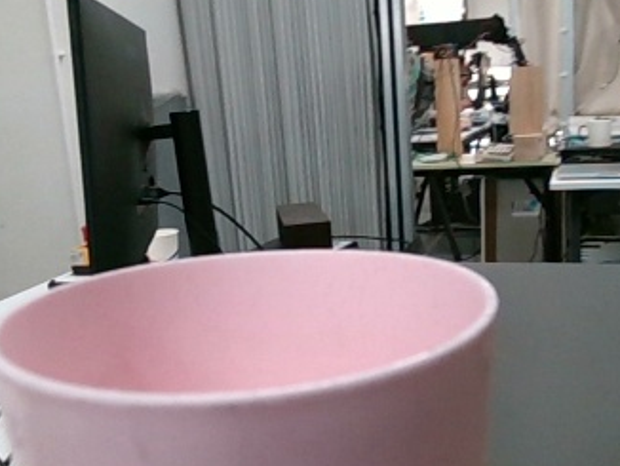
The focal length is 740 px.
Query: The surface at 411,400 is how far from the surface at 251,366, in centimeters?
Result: It's about 7.0 cm.
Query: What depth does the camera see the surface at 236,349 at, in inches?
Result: It's 5.8 in away.
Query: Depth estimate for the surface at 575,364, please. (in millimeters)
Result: Its depth is about 868 mm.
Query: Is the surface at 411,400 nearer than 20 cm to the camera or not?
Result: Yes.
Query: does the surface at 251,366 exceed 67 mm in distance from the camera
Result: Yes.
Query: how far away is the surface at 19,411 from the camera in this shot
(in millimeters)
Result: About 88 mm.
